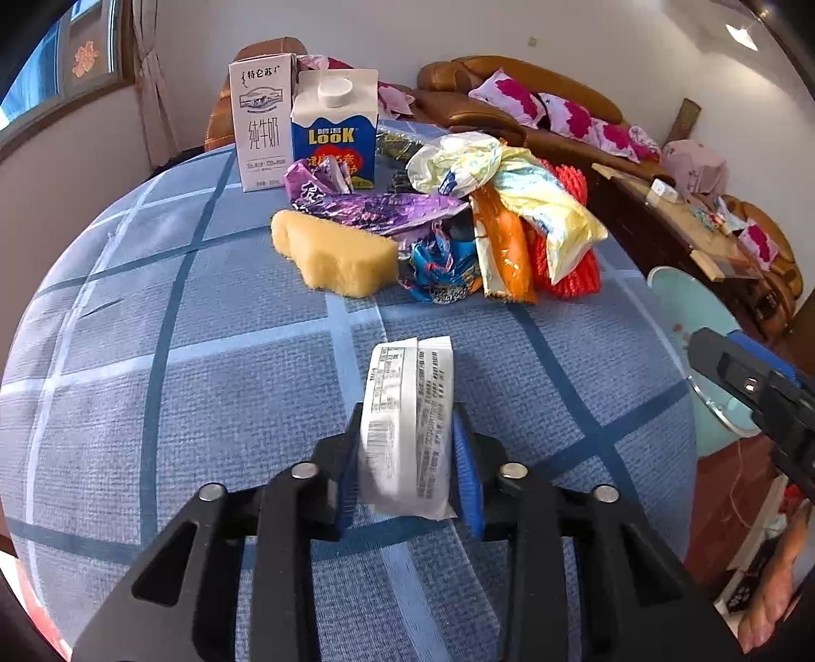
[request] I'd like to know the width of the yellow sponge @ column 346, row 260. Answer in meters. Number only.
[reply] 0.036
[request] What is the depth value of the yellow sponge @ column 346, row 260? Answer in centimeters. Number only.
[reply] 15.2
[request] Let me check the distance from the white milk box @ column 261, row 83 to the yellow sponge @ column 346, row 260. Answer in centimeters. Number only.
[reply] 18.8
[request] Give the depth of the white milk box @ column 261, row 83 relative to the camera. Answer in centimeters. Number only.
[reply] 17.1
